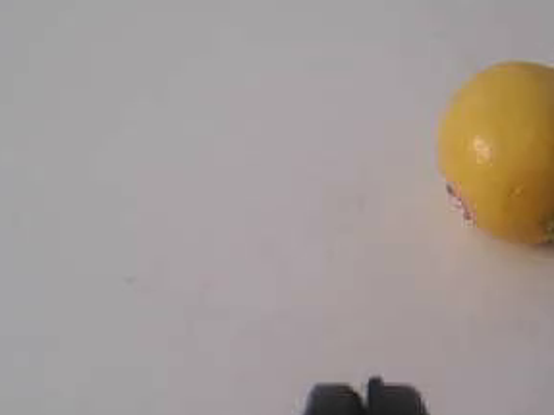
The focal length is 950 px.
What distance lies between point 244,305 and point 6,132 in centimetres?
15.1

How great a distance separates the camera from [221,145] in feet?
1.25

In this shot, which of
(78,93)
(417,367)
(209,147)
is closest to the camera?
(417,367)

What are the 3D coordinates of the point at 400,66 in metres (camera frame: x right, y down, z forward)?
(0.054, -0.061, 0.408)

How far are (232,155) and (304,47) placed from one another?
8.0 centimetres

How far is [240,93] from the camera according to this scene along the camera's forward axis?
40.6 centimetres

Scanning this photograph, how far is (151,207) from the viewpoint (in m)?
0.36

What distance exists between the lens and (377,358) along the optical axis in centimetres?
28.8

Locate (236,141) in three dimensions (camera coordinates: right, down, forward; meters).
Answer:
(-0.016, -0.026, 0.381)

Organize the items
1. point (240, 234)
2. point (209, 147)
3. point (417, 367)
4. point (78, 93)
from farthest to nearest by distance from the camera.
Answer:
1. point (78, 93)
2. point (209, 147)
3. point (240, 234)
4. point (417, 367)

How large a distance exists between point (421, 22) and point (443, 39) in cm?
1.8

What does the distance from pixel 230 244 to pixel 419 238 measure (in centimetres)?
6.6

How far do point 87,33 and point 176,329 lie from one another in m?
0.20

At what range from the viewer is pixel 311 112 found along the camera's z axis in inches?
15.31

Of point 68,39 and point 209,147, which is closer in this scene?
point 209,147

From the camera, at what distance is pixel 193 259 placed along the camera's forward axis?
1.089ft

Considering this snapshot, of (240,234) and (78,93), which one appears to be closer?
(240,234)

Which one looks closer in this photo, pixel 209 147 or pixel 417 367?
pixel 417 367

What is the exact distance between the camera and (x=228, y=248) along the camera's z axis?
33.5cm

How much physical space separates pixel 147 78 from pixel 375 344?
187 mm

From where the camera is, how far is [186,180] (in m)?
0.37

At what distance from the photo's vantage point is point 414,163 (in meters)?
0.36

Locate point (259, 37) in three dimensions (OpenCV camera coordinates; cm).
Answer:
(-0.8, -7.9, 44.0)
